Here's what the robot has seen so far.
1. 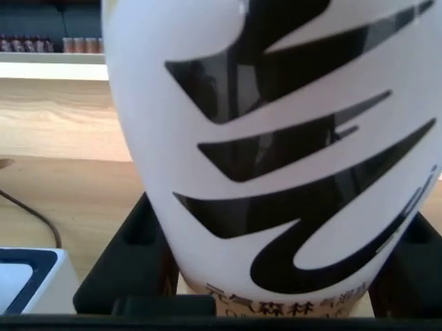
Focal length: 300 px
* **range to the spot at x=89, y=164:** 19.7 in
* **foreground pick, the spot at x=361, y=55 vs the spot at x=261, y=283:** the spot at x=361, y=55
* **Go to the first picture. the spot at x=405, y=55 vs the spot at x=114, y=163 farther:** the spot at x=114, y=163
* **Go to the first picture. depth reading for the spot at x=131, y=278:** 2.9 in
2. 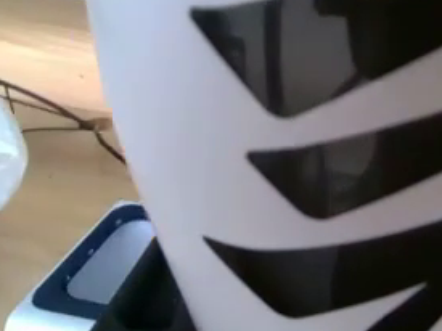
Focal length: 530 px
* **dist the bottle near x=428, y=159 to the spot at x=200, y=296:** 1.5 in
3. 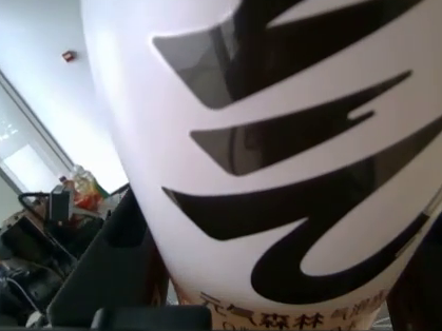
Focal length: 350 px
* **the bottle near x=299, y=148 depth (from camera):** 2.0 in
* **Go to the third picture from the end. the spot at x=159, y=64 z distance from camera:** 1.9 in
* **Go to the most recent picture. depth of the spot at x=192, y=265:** 2.9 in
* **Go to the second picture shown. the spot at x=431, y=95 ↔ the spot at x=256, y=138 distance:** 0.7 in
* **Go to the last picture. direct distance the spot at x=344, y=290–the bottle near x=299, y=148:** 1.5 in
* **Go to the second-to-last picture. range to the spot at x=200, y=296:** 2.8 in
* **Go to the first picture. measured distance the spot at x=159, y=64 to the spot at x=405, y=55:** 1.4 in
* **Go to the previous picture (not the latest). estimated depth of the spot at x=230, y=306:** 2.6 in
